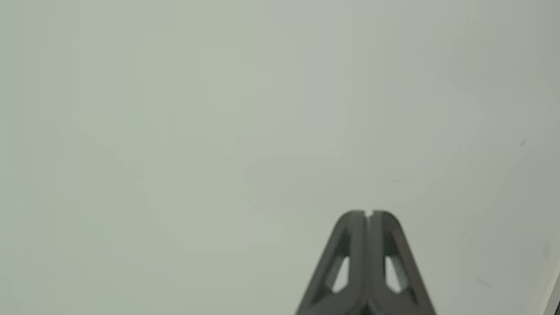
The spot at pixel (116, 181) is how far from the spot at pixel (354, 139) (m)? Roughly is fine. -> Between the spot at pixel (354, 139) and the spot at pixel (116, 181), the distance is 0.36 m.
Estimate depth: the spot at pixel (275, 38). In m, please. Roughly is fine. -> The estimated depth of the spot at pixel (275, 38) from the camera is 0.67 m.
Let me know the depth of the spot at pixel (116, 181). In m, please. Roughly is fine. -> The depth at the spot at pixel (116, 181) is 0.80 m.
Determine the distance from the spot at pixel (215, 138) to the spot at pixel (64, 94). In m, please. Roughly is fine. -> A straight line from the spot at pixel (215, 138) to the spot at pixel (64, 94) would be 0.20 m long.
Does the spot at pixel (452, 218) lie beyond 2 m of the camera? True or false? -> False
